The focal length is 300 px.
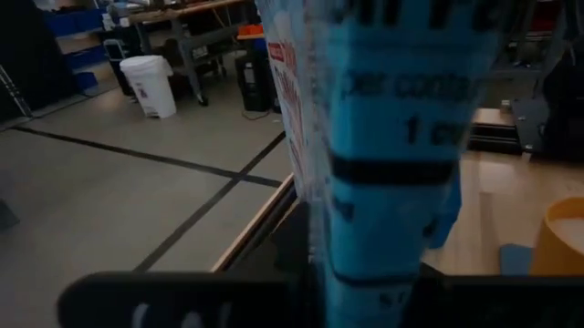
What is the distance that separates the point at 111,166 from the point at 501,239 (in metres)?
2.890

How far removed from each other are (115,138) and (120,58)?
1.327 m

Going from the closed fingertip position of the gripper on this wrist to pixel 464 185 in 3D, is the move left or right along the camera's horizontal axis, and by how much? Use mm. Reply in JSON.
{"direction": "right", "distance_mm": 244}

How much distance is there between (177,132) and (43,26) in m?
2.785

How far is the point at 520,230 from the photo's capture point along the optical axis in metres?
0.354

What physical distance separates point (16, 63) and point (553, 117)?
5.337 meters

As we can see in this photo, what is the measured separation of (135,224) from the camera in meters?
1.869

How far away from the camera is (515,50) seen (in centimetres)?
274.1

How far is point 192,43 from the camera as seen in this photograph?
339.2 cm

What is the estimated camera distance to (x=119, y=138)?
3048 millimetres

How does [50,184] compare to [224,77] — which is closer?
[50,184]

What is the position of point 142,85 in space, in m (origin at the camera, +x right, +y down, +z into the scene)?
(-1.627, -0.881, 3.162)

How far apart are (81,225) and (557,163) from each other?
2369 mm

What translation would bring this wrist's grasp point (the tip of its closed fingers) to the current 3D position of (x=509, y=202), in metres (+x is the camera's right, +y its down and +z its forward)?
(0.281, 0.029, 0.286)

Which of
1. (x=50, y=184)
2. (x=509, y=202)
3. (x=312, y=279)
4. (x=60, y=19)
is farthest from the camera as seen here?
(x=60, y=19)

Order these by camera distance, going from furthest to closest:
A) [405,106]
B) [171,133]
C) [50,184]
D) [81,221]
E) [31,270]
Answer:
1. [171,133]
2. [50,184]
3. [81,221]
4. [31,270]
5. [405,106]

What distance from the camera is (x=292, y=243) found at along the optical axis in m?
0.072

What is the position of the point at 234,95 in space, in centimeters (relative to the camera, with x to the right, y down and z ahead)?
(-74.2, -90.3, 371.6)

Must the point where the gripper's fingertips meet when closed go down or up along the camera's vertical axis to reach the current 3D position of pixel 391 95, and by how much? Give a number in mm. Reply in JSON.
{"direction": "up", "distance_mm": 28}

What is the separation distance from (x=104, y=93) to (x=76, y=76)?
41.6 centimetres

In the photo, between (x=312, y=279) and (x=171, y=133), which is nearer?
(x=312, y=279)

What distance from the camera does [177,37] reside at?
10.775 ft

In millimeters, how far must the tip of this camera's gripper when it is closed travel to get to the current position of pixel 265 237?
292

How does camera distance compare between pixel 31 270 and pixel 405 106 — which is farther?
pixel 31 270

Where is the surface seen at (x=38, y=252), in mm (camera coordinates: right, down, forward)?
(-1527, 515, 1750)

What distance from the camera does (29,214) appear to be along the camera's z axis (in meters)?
2.102

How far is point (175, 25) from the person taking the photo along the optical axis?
3.234 metres
